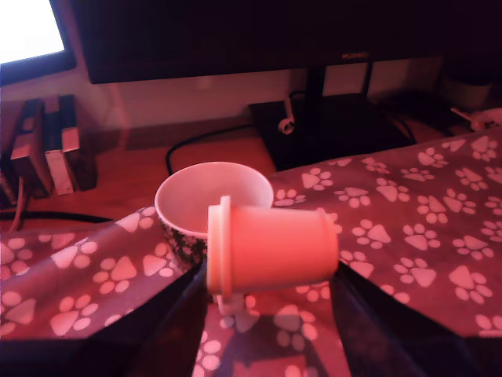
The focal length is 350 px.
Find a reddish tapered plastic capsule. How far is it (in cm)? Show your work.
Location: (271, 247)
Edge pixels: (207, 247), (338, 250)
Apparent size = sqrt((338 - 207)^2 + (250 - 247)^2) = 131 px
Real size: about 4.2 cm
Depth = focal length * real size / apparent size = 350 * 4.2 / 131 = 11.2 cm
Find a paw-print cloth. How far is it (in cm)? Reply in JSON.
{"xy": [409, 227], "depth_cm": 32.9}
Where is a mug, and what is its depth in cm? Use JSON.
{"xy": [185, 203], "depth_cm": 27.8}
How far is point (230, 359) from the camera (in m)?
0.23
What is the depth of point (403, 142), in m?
0.44
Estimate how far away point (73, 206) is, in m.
0.36
